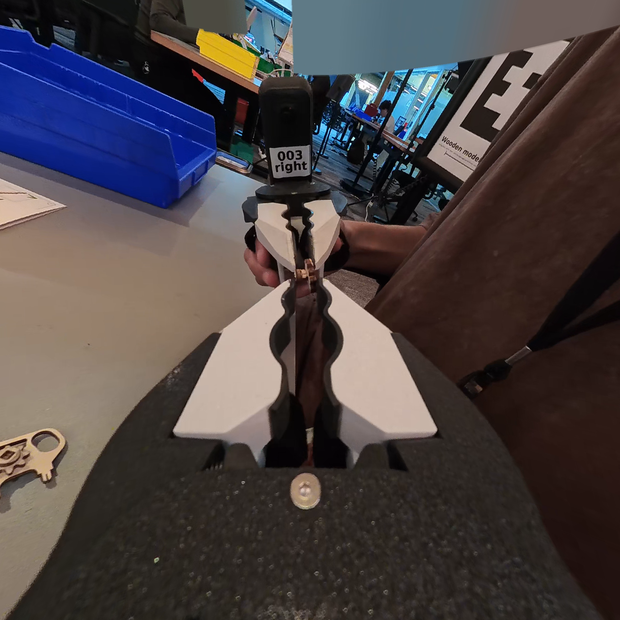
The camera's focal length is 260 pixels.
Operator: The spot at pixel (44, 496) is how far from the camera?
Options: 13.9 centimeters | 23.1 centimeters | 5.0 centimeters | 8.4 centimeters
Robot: 13.9 centimeters
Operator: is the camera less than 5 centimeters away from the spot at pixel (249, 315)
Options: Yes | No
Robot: No
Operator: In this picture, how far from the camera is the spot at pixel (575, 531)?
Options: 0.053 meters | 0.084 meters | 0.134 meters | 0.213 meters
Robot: 0.134 meters
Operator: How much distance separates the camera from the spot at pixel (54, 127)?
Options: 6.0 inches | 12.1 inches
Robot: 12.1 inches
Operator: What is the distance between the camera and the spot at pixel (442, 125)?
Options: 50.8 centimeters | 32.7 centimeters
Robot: 50.8 centimeters
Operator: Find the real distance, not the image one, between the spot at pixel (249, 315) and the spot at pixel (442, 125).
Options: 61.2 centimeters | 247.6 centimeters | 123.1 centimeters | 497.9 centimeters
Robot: 61.2 centimeters
